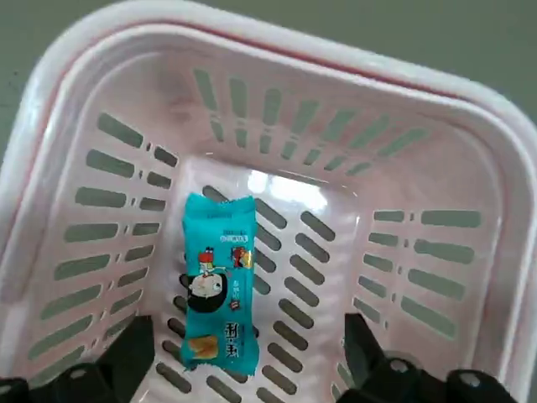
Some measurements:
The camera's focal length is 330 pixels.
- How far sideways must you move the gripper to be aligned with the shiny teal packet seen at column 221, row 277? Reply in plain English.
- Around 2.6 cm left.
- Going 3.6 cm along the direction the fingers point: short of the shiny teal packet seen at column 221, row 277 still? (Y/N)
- Y
